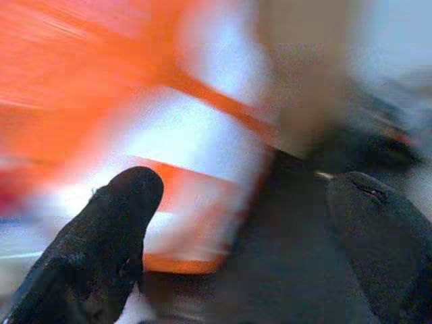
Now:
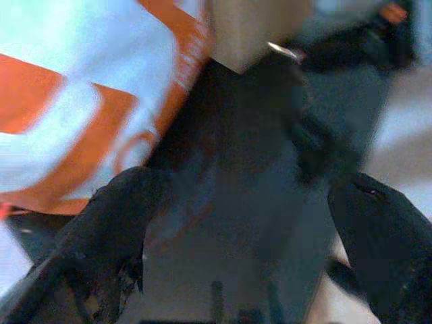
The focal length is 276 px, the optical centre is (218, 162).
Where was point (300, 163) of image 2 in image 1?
hidden
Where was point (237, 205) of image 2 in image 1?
[312, 257]
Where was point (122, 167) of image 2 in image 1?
[223, 223]
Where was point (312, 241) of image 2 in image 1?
hidden
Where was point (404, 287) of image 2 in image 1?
on the gripper
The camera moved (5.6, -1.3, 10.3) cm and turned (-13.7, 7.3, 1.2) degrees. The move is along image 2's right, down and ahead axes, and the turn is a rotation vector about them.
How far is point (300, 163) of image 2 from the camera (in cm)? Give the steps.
In image 1: hidden, so can't triangulate
Depth ≈ 30.1 cm
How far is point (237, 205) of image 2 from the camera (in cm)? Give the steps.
In image 1: (312, 257)
Lens distortion: small
Corrected for the turn = (312, 257) rotated by (13.7, -7.3, -1.2) degrees = (272, 184)
Parallax in x = 272 - 237 = 35 px
Pixels from centre = 272 - 218 = 54 px
Depth = (focal length × move right - pixels from centre × move ahead) / parallax = (276 × 5.6 - 54 × 10.3) / 35 = (1545.6 - 556.2) / 35 = 989.4 / 35 = 28.3 cm
